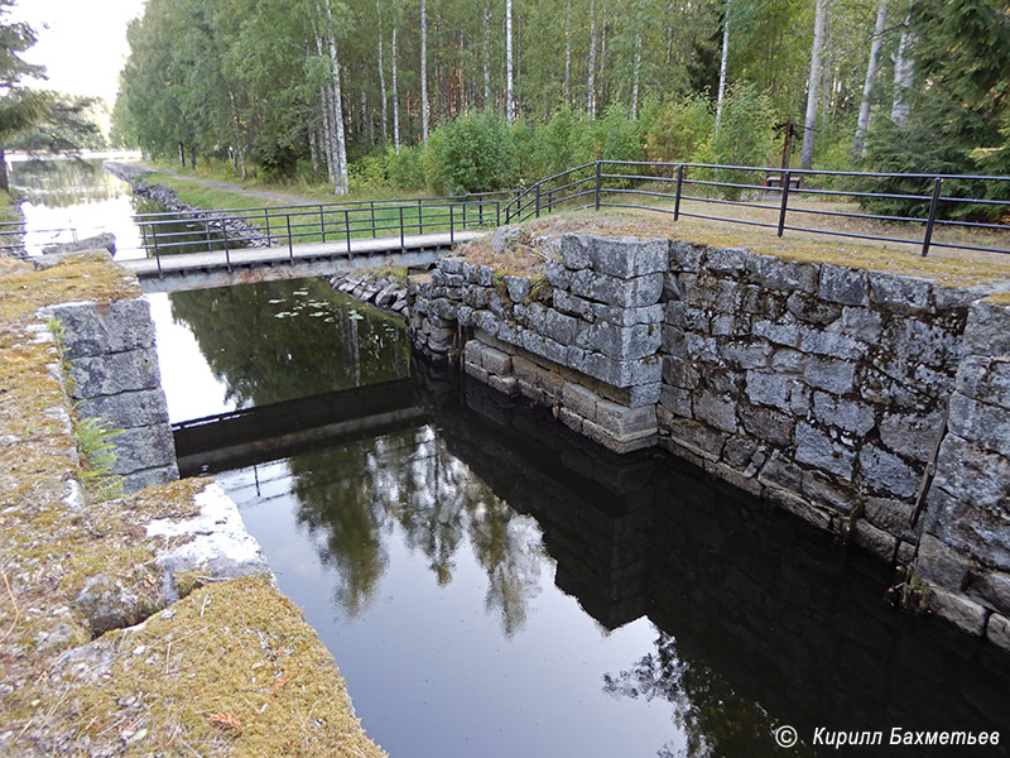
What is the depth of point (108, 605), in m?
1.97
